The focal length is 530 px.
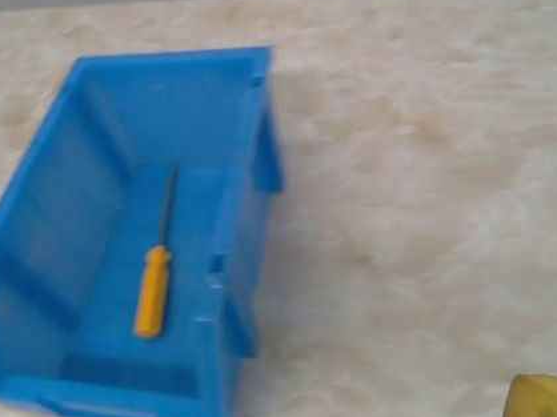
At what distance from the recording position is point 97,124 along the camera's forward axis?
0.400 metres

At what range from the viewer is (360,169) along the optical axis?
429mm

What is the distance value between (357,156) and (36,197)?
0.250 m

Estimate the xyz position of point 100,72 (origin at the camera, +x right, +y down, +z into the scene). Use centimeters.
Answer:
(-13.2, -10.1, 37.9)

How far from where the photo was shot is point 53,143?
34.7 cm

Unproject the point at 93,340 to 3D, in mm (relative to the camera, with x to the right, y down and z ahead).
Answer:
(-133, 95, 368)

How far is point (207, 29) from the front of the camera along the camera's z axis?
57.7 centimetres

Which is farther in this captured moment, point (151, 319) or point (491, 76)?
point (491, 76)

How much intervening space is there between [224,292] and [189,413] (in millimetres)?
70

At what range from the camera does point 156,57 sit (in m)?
0.369

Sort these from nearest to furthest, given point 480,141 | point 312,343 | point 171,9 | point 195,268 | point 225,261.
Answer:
1. point 225,261
2. point 312,343
3. point 195,268
4. point 480,141
5. point 171,9

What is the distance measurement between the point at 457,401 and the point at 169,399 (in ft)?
0.551

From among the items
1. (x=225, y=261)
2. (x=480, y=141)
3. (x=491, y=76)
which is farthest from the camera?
(x=491, y=76)

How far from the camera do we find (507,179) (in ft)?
1.327

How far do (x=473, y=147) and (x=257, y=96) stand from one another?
7.67 inches

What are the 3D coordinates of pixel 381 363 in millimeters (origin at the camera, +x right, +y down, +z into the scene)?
(64, 97, 335)

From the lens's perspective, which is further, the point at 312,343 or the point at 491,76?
the point at 491,76

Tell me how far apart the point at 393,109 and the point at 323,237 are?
14.4 centimetres

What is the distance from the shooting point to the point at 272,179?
0.407m

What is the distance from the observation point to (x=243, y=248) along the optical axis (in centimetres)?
31.8

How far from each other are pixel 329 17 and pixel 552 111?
240 mm

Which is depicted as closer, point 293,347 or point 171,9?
point 293,347

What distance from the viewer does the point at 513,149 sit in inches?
16.53
